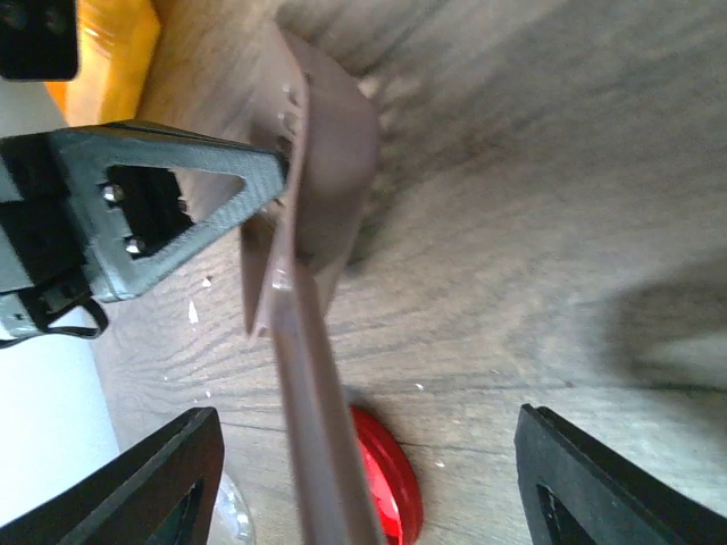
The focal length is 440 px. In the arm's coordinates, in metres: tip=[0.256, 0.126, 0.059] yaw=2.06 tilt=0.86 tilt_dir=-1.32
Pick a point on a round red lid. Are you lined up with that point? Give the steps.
Round red lid: at (392, 479)
Going straight down, the gripper lands at: (495, 365)
Offset right in the picture ≈ -0.031 m
Offset up in the picture ≈ -0.052 m
Picture right, in the arm's axes = (cos(yaw), sin(yaw)) = (cos(2.06), sin(2.06)) = (-0.470, 0.883)
Picture up, in the arm's axes = (-sin(yaw), cos(yaw)) = (-0.883, -0.470)
Move = offset right × picture right + offset up × picture up = -0.031 × (-0.470, 0.883) + (-0.052) × (-0.883, -0.470) = (0.060, -0.003) m
Goal = tip + move = (0.256, 0.126) + (0.060, -0.003) = (0.316, 0.123) m
Distance to move = √(0.060² + (-0.003)²) = 0.060 m
Lined up (within 0.02 m)? 0.060 ≥ 0.02, so no
